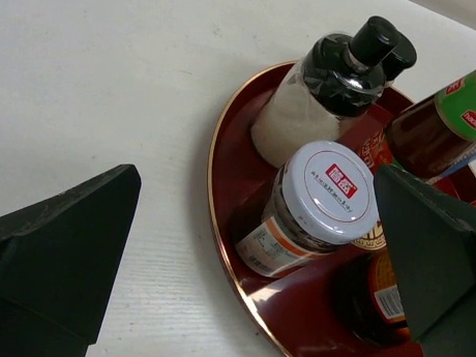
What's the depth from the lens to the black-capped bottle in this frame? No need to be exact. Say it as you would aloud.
twenty-seven centimetres
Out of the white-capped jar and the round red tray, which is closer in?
the white-capped jar
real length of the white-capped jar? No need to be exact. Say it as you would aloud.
eleven centimetres
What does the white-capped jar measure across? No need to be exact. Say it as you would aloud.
five centimetres
